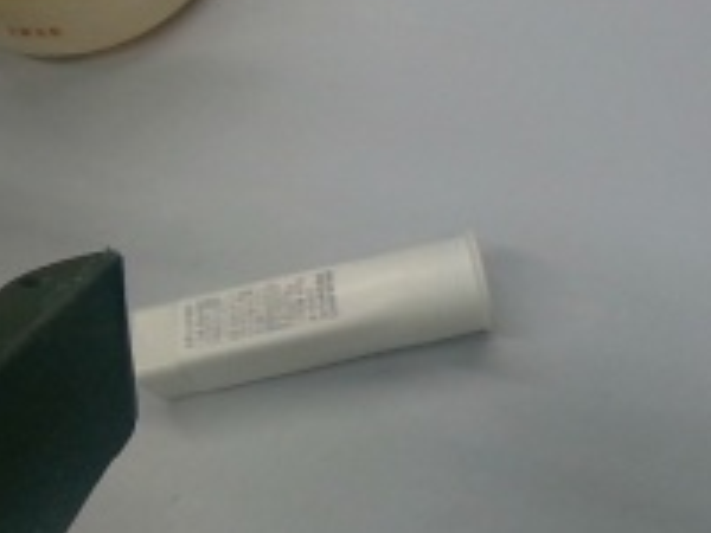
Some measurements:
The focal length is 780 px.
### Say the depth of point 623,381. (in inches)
About 7.3 inches.

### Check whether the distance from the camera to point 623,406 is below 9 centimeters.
No.

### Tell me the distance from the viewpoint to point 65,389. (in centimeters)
About 8.0 centimeters.

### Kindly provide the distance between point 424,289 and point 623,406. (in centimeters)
About 5.6 centimeters.

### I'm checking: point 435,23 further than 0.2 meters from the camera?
Yes.

